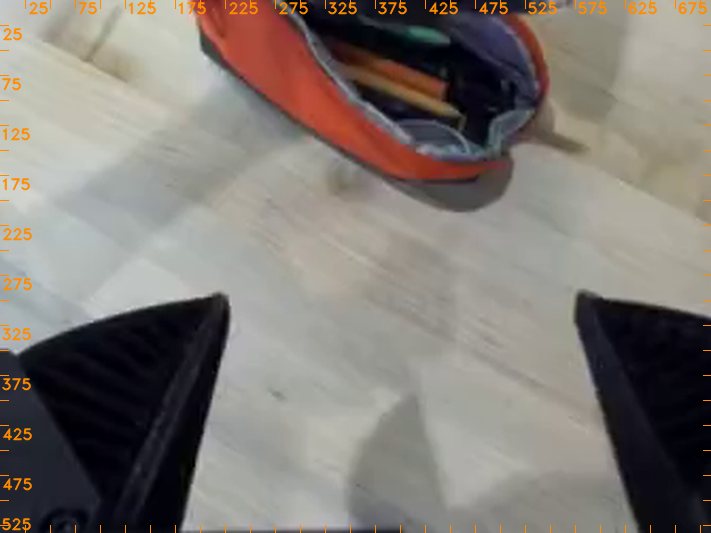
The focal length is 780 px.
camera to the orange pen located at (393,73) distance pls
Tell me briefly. 45.8 centimeters.
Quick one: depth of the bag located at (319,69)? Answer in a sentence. It's about 41.9 centimeters away.
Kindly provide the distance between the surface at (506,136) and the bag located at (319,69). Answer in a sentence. The distance is about 11.4 centimeters.
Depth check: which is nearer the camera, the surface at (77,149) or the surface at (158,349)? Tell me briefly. The surface at (158,349), it seems.
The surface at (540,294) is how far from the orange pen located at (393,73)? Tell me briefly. Estimated: 15.6 centimeters.
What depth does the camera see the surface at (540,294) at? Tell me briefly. 44.9 centimeters.
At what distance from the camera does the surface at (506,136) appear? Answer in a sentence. Its depth is about 44.3 centimeters.
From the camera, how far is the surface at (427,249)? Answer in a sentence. The camera is 46.5 centimeters from the surface at (427,249).
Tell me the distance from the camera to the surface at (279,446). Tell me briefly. Approximately 45.2 centimeters.
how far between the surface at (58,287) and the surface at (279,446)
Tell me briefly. Straight line: 17.3 centimeters.
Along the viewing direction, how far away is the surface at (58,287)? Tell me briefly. Approximately 49.4 centimeters.
